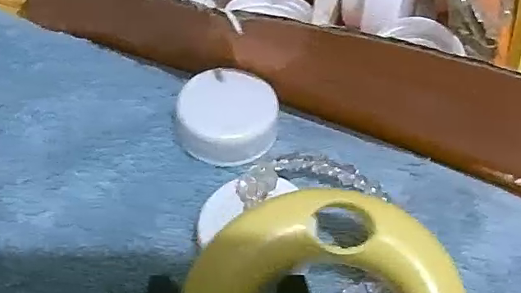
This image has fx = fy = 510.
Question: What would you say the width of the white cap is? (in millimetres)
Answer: 31

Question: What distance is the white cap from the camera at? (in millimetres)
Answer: 148

